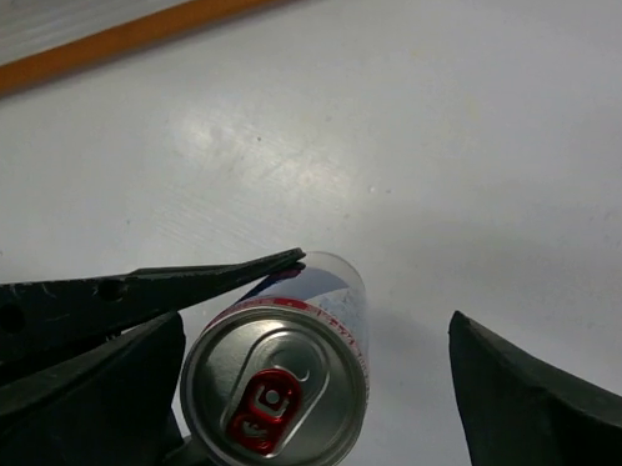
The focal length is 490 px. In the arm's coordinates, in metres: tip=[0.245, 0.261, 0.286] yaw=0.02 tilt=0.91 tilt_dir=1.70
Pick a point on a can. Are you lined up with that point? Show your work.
Can: at (275, 375)
Where the gripper would land if lowered vertically: (313, 326)
Offset right in the image ~ -0.006 m
Offset up in the image ~ -0.011 m
Image right, in the arm's axes = (cos(yaw), sin(yaw)) = (cos(0.02), sin(0.02)) = (1.000, 0.020)
Image up, in the arm's axes = (-sin(yaw), cos(yaw)) = (-0.020, 1.000)
Move = offset right * image right + offset up * image up = -0.006 * (1.000, 0.020) + (-0.011) * (-0.020, 1.000) = (-0.006, -0.011) m
New position = tip + move = (0.245, 0.261) + (-0.006, -0.011) = (0.239, 0.250) m
Distance to move = sqrt((-0.006)**2 + (-0.011)**2) = 0.013 m
Lined up (within 0.02 m)? 0.013 < 0.02, so yes
